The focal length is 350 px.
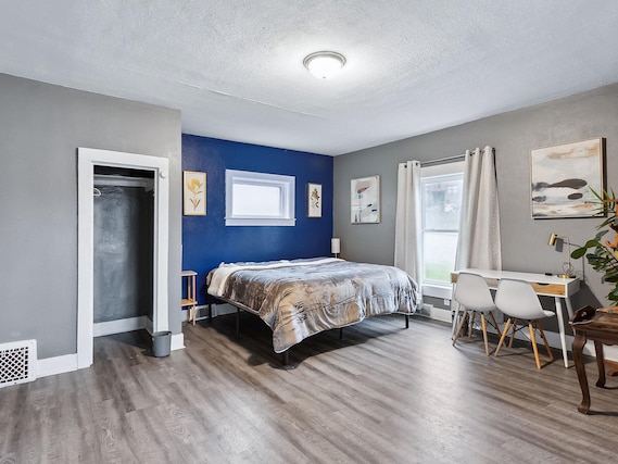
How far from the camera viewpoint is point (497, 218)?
4.05m

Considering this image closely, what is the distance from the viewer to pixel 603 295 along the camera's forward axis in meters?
3.28

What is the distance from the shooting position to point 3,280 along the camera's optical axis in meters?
2.87

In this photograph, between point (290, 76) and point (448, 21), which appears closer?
point (448, 21)

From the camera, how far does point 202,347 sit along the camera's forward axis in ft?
12.1

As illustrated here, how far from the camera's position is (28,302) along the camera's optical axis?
2970mm

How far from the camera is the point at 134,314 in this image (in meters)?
4.33

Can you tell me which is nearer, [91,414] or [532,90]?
[91,414]

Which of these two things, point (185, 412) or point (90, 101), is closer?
point (185, 412)

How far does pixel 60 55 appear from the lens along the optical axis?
261cm

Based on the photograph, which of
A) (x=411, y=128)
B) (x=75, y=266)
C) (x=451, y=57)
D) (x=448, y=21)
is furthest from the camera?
(x=411, y=128)

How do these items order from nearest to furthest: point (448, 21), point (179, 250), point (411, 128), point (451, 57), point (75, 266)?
point (448, 21) < point (451, 57) < point (75, 266) < point (179, 250) < point (411, 128)

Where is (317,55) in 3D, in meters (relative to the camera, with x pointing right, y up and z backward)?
(0.06, 1.29, -2.59)

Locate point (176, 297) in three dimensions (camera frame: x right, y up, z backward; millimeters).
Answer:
(-1392, -685, -3719)

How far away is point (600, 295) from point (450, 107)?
2.34 metres

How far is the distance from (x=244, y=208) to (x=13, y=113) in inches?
116

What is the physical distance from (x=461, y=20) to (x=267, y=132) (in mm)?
2975

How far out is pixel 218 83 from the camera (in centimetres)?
312

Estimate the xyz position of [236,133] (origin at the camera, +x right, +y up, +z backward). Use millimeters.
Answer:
(-985, 1342, -4788)

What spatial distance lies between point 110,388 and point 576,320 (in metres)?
3.50

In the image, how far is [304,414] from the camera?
2.36 m

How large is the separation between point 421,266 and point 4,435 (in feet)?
14.7

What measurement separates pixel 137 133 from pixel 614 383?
186 inches
